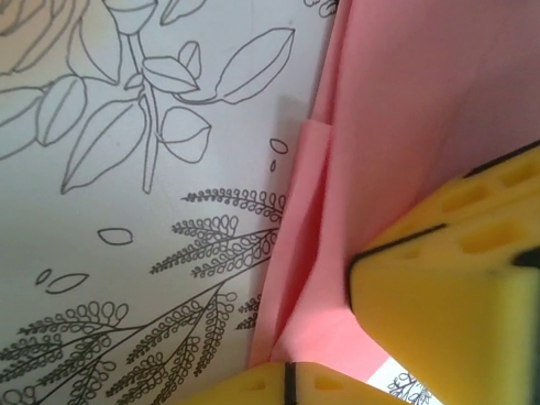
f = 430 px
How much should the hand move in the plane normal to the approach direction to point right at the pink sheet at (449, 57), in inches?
Right 1.6 in / up 2.5 in

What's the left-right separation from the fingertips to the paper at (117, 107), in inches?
Left 1.1 in

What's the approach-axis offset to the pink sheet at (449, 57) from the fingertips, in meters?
0.044 m

